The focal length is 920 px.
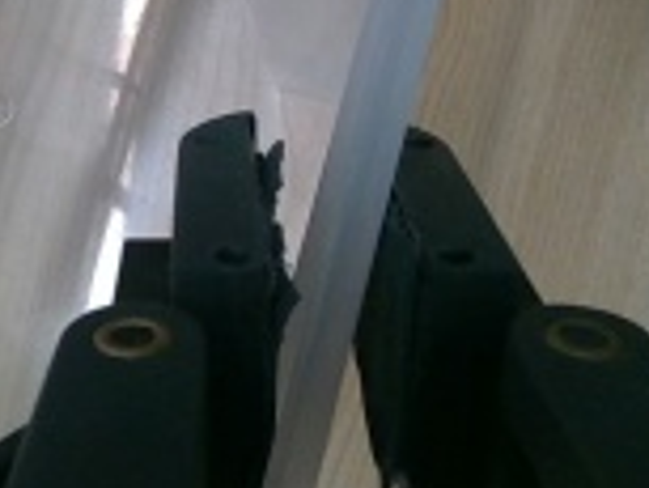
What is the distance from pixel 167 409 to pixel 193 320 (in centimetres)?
1.2

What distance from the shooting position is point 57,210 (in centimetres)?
17.7

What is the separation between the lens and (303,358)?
0.279 ft

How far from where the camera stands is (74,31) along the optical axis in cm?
17.8

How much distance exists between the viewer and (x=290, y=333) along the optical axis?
85 millimetres

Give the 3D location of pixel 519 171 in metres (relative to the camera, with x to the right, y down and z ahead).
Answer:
(0.036, -0.014, 0.179)

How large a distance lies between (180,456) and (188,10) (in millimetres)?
132

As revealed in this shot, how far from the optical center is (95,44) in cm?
17.8

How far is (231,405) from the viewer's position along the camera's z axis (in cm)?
8.1

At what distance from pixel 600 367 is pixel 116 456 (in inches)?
1.43

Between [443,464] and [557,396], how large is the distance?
18mm

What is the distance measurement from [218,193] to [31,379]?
0.102 metres

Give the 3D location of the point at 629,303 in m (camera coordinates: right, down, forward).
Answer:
(0.055, 0.010, 0.178)

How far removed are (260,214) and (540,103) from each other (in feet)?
0.346

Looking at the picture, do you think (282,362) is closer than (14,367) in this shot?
Yes

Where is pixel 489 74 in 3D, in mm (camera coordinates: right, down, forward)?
(31, -33, 179)

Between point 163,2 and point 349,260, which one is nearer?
point 349,260

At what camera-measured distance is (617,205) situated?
0.179 m

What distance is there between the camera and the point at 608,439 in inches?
2.56

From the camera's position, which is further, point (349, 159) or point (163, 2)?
point (163, 2)

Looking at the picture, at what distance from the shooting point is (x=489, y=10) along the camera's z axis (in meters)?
0.180
